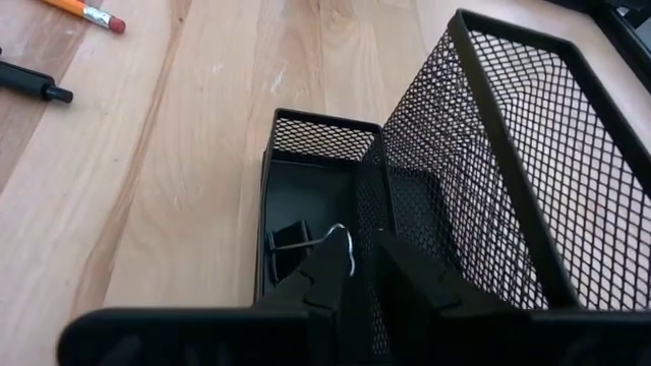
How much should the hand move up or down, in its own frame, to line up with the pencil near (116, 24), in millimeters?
In the gripper's frame, the vertical correction needed to align with the pencil near (116, 24) is 76 millimeters up.
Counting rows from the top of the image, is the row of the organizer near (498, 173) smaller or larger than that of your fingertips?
The row number is smaller for the organizer near (498, 173).
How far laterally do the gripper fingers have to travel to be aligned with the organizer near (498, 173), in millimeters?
The lateral move that lines the hand up with the organizer near (498, 173) is 34 millimeters right.
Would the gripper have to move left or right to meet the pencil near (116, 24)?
From the hand's current position, the pencil near (116, 24) is to the left.
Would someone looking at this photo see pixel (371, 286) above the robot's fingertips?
No.
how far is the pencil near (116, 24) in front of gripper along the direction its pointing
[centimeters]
Depth-wise, along the approach, the pencil near (116, 24) lies in front of the fingers by 11.2 centimeters.
